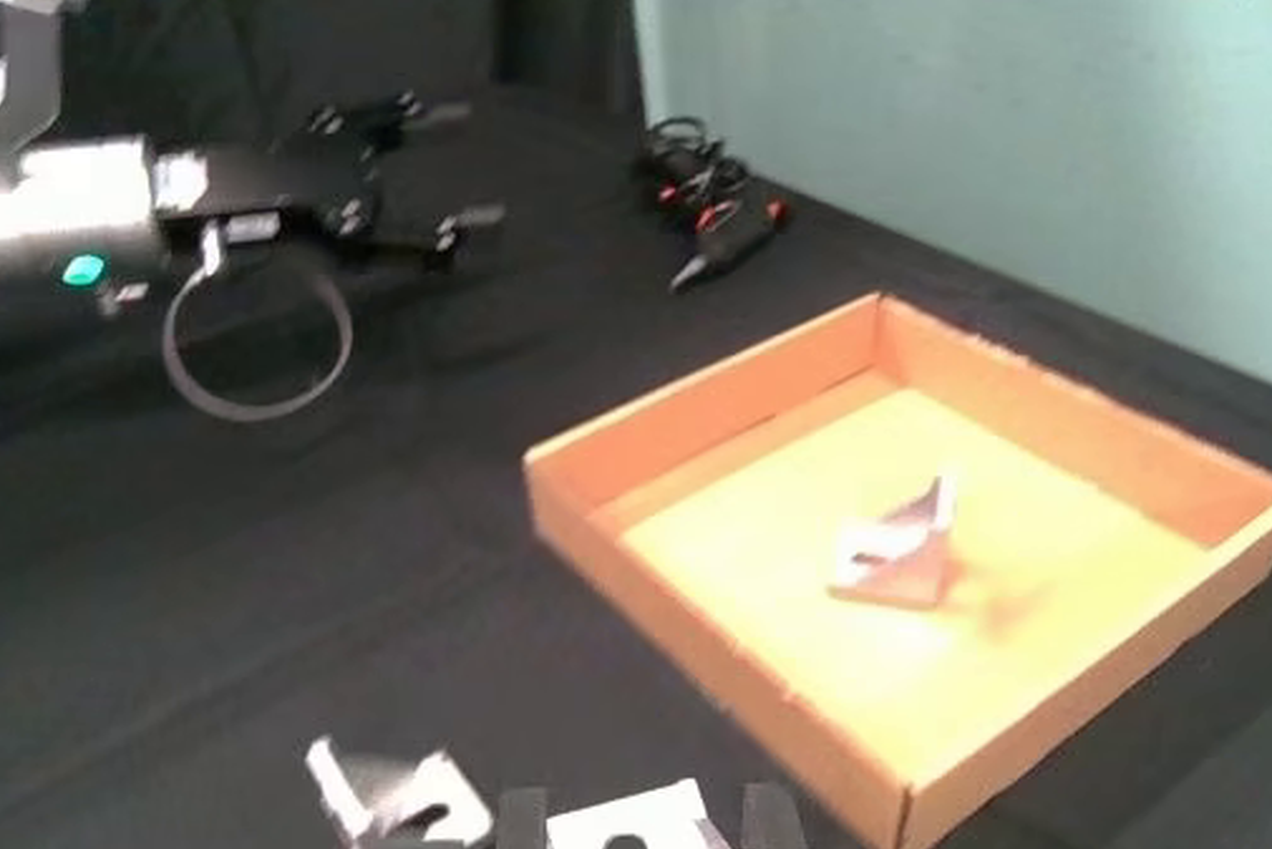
Input: Let's figure out how wide the box at (1114, 532) is.
A) 46 millimeters
B) 426 millimeters
C) 97 millimeters
D) 204 millimeters
Output: D
Input: Looking at this photo, what's the depth of the box at (1114, 532)?
A) 275 millimeters
B) 388 millimeters
C) 774 millimeters
D) 548 millimeters
Output: B
